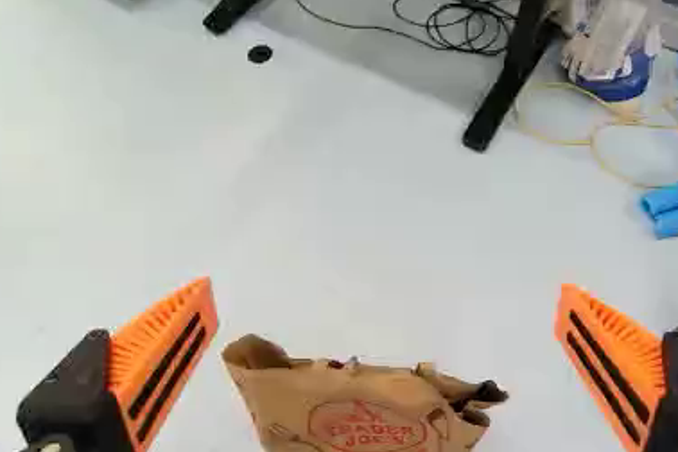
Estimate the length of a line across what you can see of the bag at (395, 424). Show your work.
Real span ≈ 31.7 cm
Opposite edges: (242, 400), (481, 438)
Span in the image = √((481 - 242)² + (438 - 400)²) = 242 px
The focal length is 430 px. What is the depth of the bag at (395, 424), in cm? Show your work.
Depth = focal length · real span / span in the image = 430 · 31.7 / 242 = 56.3 cm
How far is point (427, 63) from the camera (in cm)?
126.4
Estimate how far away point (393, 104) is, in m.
1.187
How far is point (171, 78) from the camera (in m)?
1.230
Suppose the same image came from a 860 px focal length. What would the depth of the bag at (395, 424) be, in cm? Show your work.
Depth = focal length · real span / span in the image = 860 · 31.7 / 242 = 112.7 cm
